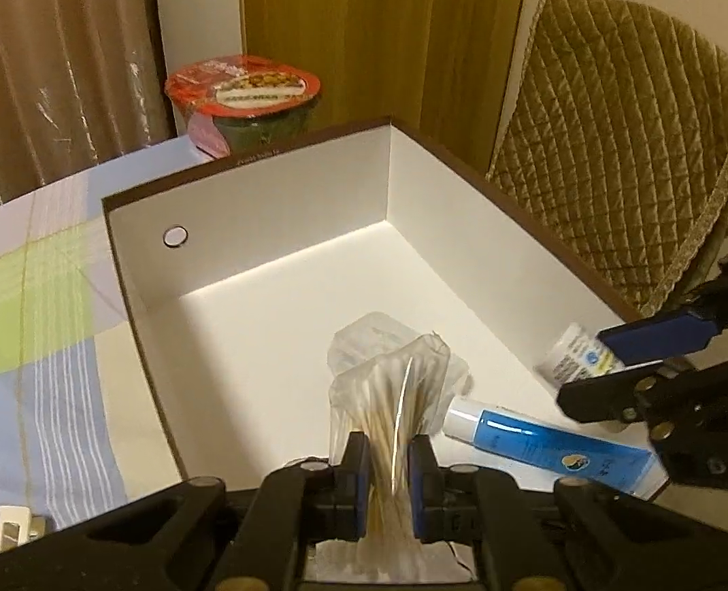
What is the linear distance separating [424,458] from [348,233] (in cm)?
36.2

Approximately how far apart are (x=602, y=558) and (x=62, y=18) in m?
1.495

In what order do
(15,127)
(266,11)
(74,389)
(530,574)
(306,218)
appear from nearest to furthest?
(530,574) < (74,389) < (306,218) < (266,11) < (15,127)

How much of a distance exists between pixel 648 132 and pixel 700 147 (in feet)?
0.284

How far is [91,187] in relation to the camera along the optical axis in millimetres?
531

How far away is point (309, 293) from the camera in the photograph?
417 millimetres

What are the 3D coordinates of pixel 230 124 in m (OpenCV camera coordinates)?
(-0.130, -0.166, 0.462)

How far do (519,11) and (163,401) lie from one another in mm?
873

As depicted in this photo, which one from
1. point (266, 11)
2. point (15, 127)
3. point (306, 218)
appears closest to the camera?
point (306, 218)

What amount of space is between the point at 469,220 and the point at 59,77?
1.325 metres

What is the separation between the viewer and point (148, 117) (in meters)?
1.346

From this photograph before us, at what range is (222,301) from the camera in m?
0.406

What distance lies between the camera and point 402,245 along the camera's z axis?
0.459 metres

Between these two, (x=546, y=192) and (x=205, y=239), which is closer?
(x=205, y=239)

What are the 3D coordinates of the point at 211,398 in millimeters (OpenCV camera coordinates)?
(-109, 72, 343)

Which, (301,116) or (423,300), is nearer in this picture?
(423,300)

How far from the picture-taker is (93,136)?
1303 millimetres

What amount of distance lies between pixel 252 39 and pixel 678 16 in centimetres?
58.5

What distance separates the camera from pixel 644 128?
1.955ft

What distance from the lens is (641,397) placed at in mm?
139

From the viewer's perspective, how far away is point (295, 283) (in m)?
0.424

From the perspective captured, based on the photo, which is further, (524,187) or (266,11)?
(524,187)

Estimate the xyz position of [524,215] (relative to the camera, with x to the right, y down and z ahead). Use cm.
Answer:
(10.5, -5.3, 31.9)
